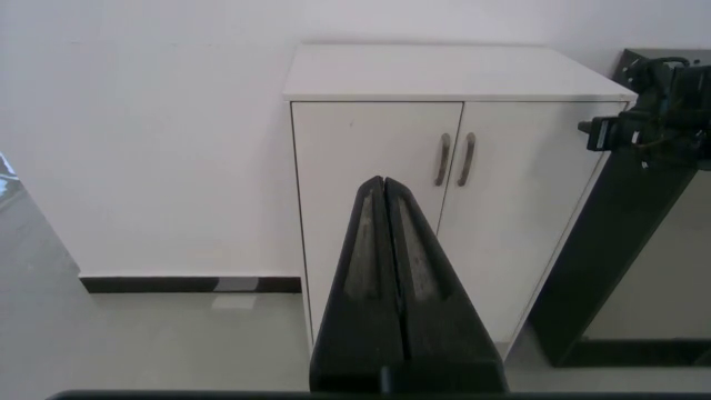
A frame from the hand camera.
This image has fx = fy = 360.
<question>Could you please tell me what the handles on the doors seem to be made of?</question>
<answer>Metal, it seems</answer>
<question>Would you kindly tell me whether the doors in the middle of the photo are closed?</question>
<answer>Yes, they're closed.</answer>
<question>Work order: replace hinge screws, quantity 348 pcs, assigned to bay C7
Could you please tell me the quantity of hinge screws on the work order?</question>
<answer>348 pcs</answer>
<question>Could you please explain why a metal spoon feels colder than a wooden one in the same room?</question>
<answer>Metal conducts heat away from your hand faster than wood does.</answer>
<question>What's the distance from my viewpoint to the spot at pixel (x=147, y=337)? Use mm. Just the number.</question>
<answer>1027</answer>
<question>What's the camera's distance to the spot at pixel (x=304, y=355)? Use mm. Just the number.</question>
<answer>1012</answer>
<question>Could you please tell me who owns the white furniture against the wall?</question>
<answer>I can't tell from the photo.</answer>
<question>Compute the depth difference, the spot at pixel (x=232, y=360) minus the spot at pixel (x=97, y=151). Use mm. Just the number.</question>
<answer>151</answer>
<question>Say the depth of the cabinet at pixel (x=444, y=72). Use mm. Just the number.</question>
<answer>594</answer>
